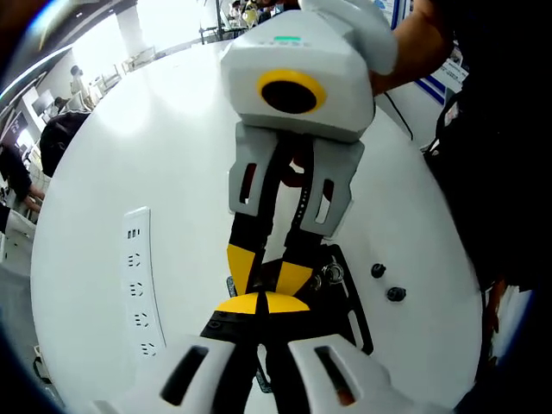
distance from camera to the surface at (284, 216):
23 centimeters
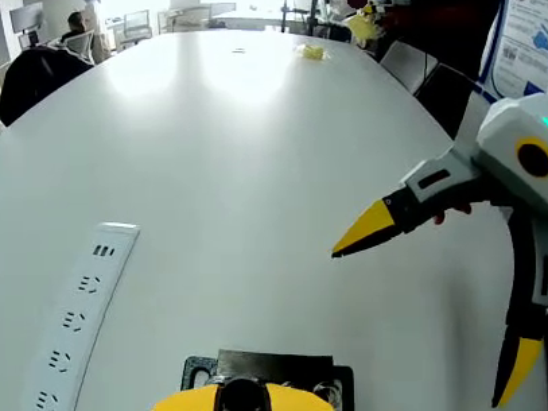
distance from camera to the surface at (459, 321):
25 centimeters
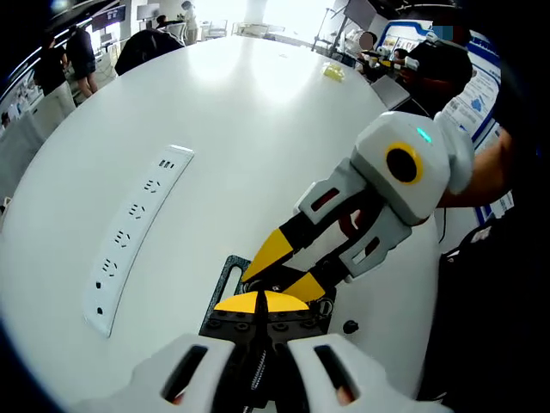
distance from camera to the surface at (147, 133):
27 centimeters
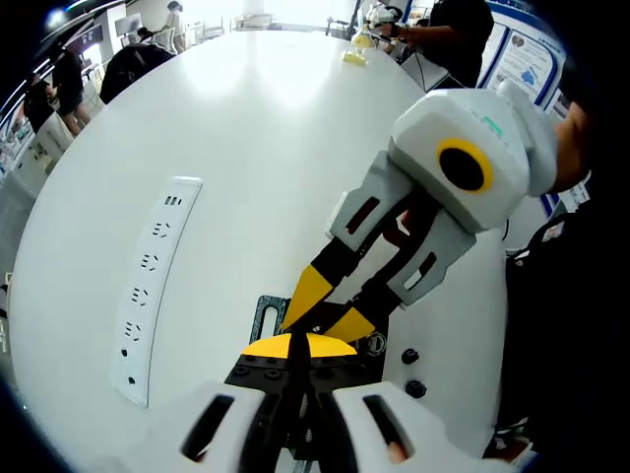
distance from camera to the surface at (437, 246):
11 centimeters
